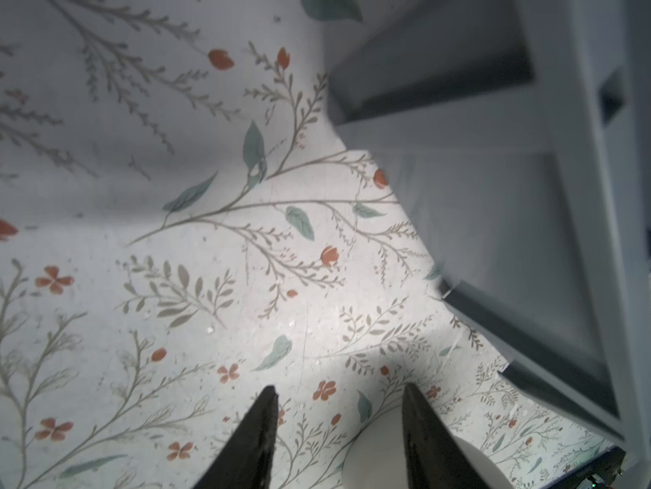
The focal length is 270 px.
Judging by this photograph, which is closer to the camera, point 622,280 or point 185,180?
point 622,280

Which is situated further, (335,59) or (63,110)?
(335,59)

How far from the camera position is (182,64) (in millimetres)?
119

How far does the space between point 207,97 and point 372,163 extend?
8.9 centimetres

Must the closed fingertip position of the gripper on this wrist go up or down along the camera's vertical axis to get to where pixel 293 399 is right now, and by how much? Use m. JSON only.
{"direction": "down", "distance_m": 0.048}

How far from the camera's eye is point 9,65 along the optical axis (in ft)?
0.340

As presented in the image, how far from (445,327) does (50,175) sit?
24.9 centimetres

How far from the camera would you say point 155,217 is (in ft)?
0.432

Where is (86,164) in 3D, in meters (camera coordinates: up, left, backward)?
(0.032, 0.100, -0.118)

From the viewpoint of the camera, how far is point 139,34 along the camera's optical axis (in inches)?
4.41

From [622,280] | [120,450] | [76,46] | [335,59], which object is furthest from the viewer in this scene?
[120,450]

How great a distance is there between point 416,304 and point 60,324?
20.2 centimetres

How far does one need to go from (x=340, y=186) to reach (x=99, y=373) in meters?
0.154

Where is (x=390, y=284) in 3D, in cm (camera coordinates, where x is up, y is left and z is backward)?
(-2.6, -4.6, -18.8)

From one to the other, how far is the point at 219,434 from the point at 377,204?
168 mm

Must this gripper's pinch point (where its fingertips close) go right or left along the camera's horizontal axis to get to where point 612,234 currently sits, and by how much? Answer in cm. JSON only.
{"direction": "right", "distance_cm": 5.6}

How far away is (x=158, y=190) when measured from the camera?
129 millimetres

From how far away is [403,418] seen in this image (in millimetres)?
88

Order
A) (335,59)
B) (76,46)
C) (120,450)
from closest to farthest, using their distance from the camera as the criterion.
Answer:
(76,46)
(335,59)
(120,450)

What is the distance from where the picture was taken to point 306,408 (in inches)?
7.63

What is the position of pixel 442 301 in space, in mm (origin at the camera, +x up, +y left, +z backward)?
(-41, -91, -208)

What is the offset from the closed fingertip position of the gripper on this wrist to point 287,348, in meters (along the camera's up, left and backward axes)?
(-0.011, 0.028, -0.079)

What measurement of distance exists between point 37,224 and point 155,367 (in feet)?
0.270

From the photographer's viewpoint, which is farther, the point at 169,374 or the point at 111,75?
the point at 169,374

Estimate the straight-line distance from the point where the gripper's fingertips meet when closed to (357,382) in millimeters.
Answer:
118

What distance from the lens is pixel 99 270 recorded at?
0.428 ft

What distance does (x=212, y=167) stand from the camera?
133mm
